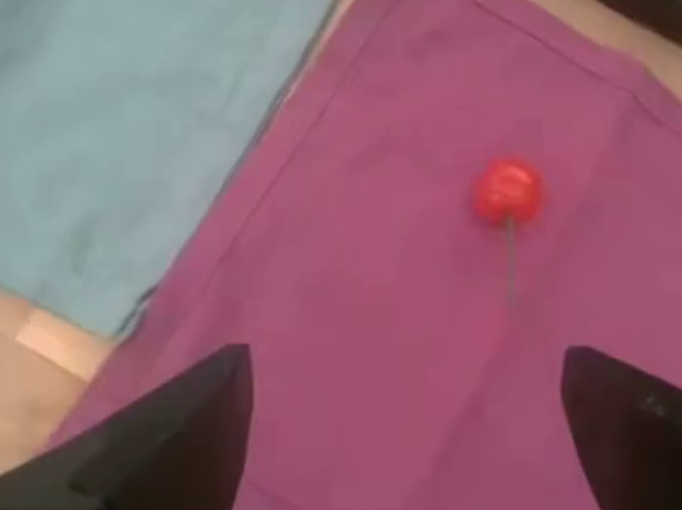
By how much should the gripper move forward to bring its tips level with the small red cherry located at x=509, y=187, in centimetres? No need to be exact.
The small red cherry located at x=509, y=187 is 13 cm ahead.
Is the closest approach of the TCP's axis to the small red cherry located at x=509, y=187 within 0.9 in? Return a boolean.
false
